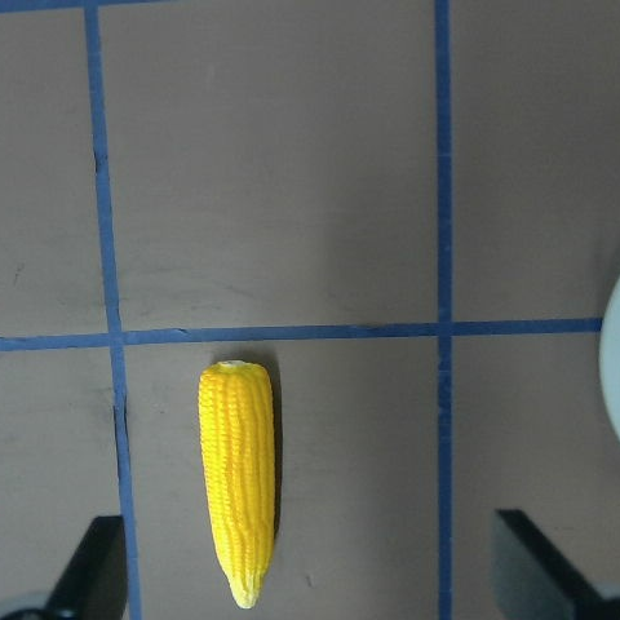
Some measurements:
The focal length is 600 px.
Taken left-right from the claw, the corn at [234, 388] is located 0.03 m to the left.
The distance between the camera and the corn at [234, 388] comes out to 0.40 m.
